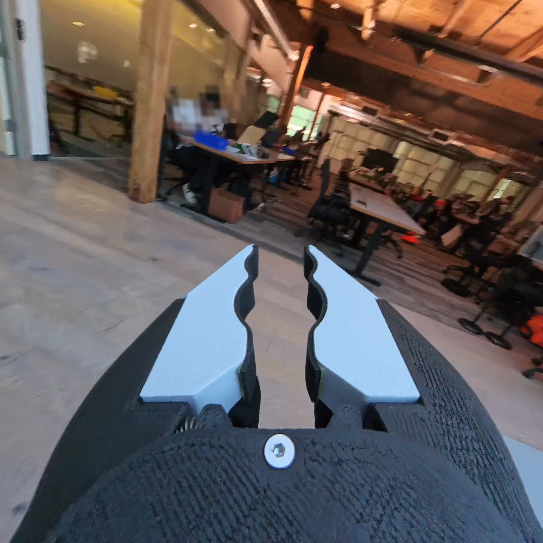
(1) Say which is nearer to the lens: the point at [62, 240] or the point at [209, 221].
Solution: The point at [62, 240]
(2) Is the point at [451, 341] less than 100 centimetres away from where the picture was taken?
Solution: No
(3) If you measured from the camera, would the point at [1, 100] or the point at [201, 49] be closer?
Solution: The point at [1, 100]
(4) What depth does the camera see the point at [1, 75] at?
Solution: 253 centimetres
(5) Now find how far the point at [209, 221] is from the point at [62, 240].
Solution: 138 centimetres
(6) what is distance of the point at [346, 258] to the camera
Solution: 330 centimetres
(7) Straight-line distance, the point at [1, 75] to the point at [1, 100]?
Solution: 21 centimetres
(8) how far is the point at [346, 258] from the point at [451, 341] in real life
Solution: 147 centimetres
